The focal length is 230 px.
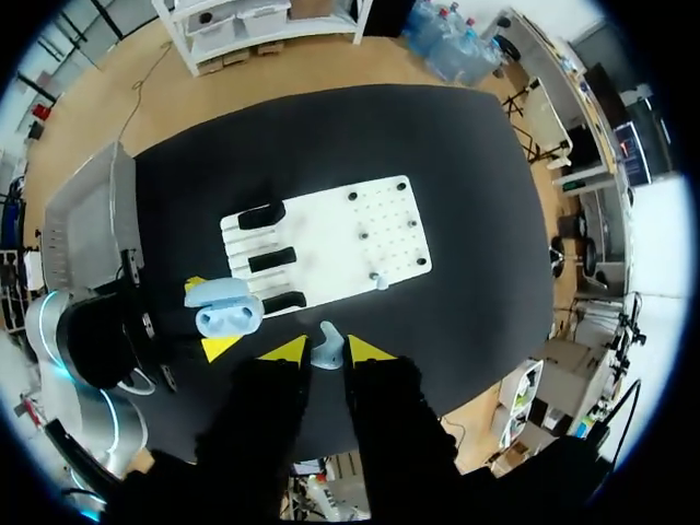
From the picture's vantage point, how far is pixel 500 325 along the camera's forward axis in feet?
1.218

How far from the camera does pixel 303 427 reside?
325 millimetres

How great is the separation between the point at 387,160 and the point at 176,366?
1.646ft

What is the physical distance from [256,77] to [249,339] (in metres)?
1.463

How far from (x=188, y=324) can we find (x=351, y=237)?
29.2 centimetres

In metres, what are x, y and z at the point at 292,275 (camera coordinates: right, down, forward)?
(-0.061, 0.028, 0.321)

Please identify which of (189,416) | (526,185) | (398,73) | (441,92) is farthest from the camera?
(398,73)

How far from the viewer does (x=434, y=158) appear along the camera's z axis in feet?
1.160

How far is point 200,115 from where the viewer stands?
3.300 feet

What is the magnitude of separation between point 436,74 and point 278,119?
1556 millimetres

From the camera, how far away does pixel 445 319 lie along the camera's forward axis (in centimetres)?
35.5

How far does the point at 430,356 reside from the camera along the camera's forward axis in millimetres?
352

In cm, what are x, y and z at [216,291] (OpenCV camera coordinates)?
(-7.9, 2.4, 13.6)

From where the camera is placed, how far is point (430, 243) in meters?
0.350

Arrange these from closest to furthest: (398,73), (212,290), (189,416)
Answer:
(212,290) < (189,416) < (398,73)

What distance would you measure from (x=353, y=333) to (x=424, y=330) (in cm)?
12.1

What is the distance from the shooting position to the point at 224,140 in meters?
0.315

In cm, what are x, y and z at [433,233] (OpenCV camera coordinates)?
(15.8, -3.6, 35.1)

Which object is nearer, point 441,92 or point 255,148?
point 255,148

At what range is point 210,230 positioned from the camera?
0.312 meters

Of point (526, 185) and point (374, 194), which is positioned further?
point (526, 185)

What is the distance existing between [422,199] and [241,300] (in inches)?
12.34

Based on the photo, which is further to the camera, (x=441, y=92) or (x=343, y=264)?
(x=441, y=92)
